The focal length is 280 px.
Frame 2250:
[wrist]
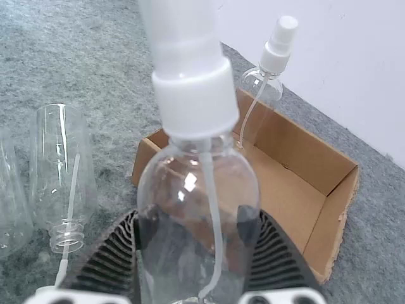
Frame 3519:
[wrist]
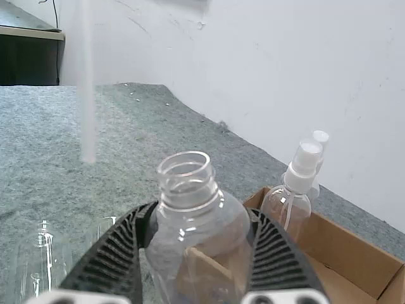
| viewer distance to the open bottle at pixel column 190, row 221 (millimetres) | 114 |
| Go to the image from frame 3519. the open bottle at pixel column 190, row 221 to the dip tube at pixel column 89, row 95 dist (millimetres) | 595 |
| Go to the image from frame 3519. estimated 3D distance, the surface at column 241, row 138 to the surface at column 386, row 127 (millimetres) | 270 |
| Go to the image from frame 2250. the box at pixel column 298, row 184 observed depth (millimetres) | 328 |
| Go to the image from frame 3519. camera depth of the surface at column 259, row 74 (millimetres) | 562 |
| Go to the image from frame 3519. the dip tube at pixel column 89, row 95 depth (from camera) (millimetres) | 629 |
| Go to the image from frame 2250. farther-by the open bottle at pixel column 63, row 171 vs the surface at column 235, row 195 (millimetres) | 142 |
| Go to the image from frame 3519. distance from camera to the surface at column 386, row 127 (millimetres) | 428 |
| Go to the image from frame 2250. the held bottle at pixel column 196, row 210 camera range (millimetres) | 94 |
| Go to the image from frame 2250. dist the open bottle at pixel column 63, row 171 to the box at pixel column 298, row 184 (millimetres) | 241 |
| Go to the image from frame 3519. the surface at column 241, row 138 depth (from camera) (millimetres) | 616 |
